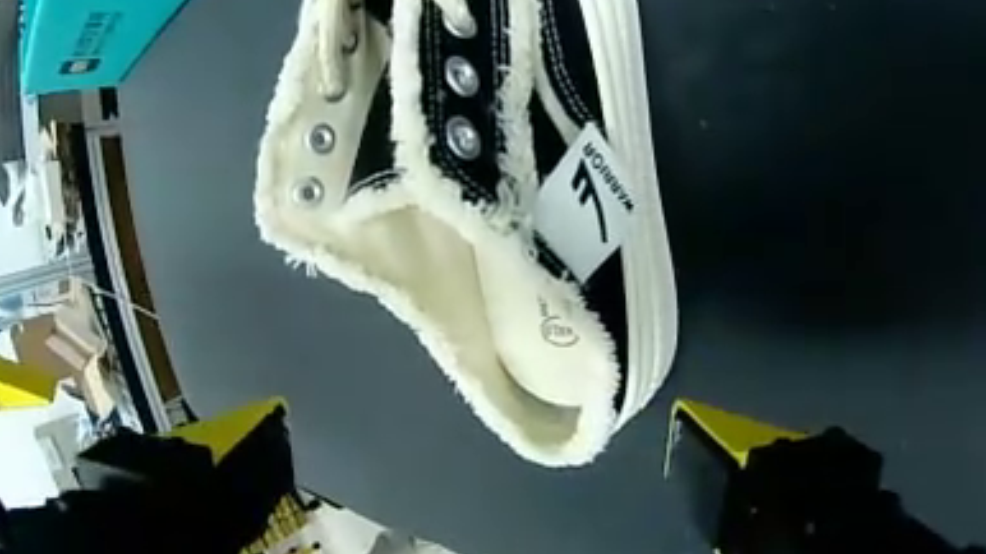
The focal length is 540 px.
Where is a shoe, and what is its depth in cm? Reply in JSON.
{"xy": [455, 167], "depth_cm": 12.6}
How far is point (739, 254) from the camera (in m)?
0.173
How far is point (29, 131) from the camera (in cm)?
195.8
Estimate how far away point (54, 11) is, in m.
0.329
